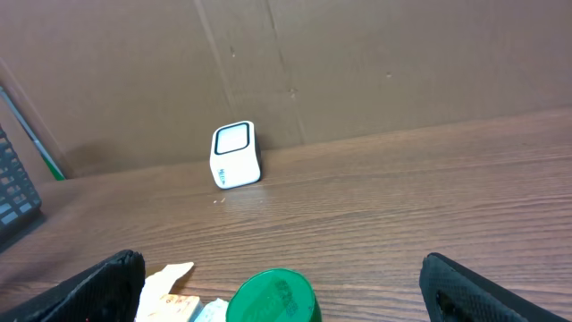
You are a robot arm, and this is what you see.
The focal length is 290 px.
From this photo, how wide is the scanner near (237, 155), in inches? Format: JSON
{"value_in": 3.7}
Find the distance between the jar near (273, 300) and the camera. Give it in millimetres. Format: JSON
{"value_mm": 209}
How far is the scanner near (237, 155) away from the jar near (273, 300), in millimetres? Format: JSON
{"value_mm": 353}
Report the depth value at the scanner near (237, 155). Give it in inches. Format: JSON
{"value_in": 21.1}
